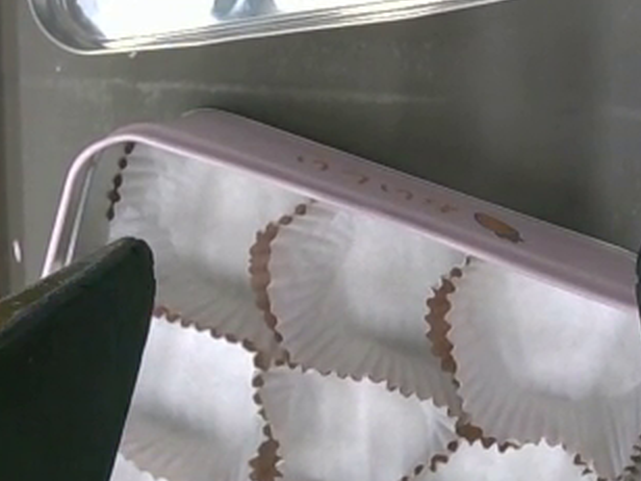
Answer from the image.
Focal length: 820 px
(1) Work out how far the spot at pixel (167,336) is from the camera's viewpoint.
A. 6.0 inches
B. 11.8 inches
C. 45.9 inches
D. 23.3 inches
Solution: B.
(2) Is the spot at pixel (363,150) further away from the camera than the spot at pixel (86,355)?
A. No
B. Yes
Solution: B.
(3) i need the depth for the spot at pixel (167,288)
A. 10.9 inches
B. 5.1 inches
Solution: A.
(4) Find the depth of the spot at pixel (454,286).
A. 5.0 inches
B. 9.7 inches
C. 2.6 inches
Solution: B.
(5) Check: the spot at pixel (302,36) nearer than 25 inches to camera?
A. Yes
B. No
Solution: A.
(6) Check whether the distance from the camera to the spot at pixel (42,11) is below 30 inches.
A. No
B. Yes
Solution: B.
(7) How far would I have to move to get from the spot at pixel (454,286) to the spot at pixel (167,336) in a straight line?
A. 2.5 inches
B. 4.3 inches
C. 1.4 inches
Solution: B.
